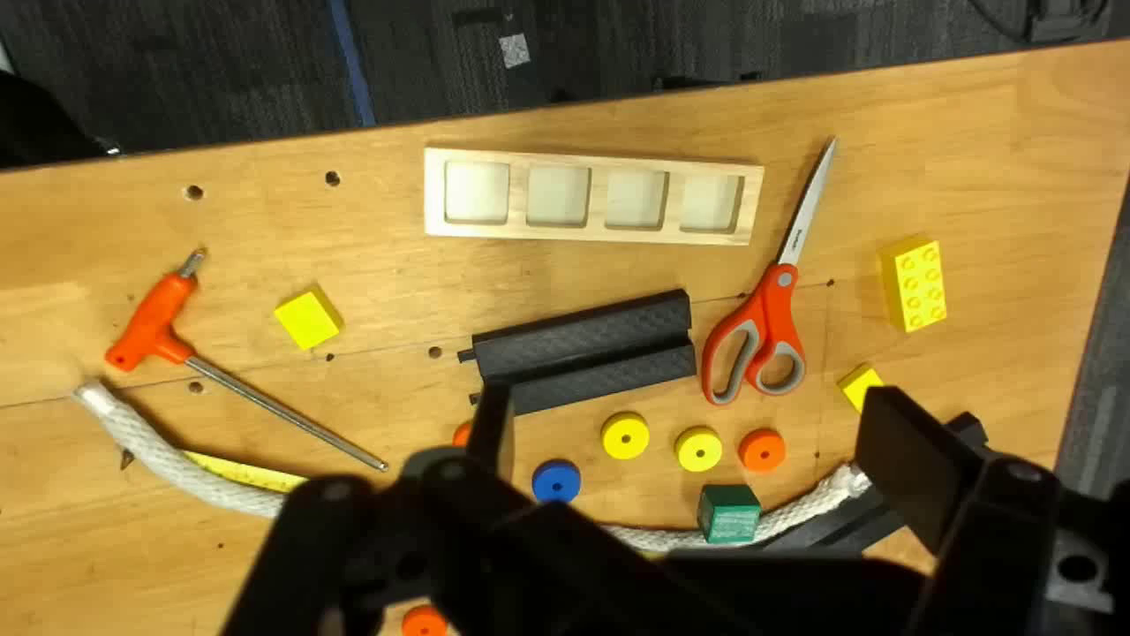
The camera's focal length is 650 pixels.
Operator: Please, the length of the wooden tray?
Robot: Approximately 8.5 inches
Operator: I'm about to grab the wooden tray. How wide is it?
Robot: Approximately 2.1 inches
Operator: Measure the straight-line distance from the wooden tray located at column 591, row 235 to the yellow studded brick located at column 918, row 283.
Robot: Approximately 9.5 inches
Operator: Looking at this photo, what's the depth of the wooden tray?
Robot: Approximately 16.4 inches
